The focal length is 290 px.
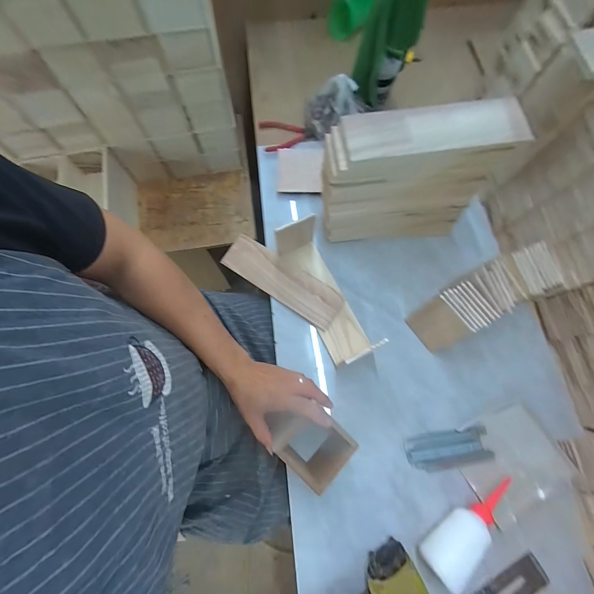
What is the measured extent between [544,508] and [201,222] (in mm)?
981

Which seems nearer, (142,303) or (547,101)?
(142,303)

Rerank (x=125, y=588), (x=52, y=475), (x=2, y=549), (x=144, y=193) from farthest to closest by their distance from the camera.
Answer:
(x=144, y=193) > (x=125, y=588) > (x=52, y=475) > (x=2, y=549)

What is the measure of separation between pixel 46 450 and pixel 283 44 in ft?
3.239

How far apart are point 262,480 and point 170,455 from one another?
8.79 inches

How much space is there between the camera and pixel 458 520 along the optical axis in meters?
0.426

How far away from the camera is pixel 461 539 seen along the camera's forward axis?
41.0cm

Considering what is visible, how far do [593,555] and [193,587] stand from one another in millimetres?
1119

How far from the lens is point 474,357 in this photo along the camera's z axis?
516 mm

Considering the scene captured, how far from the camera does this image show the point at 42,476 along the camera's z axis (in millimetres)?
165

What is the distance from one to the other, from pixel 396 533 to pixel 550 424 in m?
0.307

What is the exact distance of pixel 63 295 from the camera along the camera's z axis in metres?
0.209

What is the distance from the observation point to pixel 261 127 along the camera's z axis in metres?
0.663

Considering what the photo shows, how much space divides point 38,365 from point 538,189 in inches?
26.48

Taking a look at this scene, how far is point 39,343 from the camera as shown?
0.585 ft

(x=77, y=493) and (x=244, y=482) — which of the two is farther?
(x=244, y=482)

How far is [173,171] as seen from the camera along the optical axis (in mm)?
865

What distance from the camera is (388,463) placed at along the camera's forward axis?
1.556 feet

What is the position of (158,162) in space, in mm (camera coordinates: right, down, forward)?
(-401, -390, 836)

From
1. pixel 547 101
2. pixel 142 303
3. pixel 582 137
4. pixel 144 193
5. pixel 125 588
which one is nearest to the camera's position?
pixel 125 588

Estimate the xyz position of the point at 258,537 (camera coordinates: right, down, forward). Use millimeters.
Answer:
(-60, 380, 457)

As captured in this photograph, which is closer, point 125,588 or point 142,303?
point 125,588

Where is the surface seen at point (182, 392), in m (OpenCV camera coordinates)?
(-0.124, 0.103, 0.312)
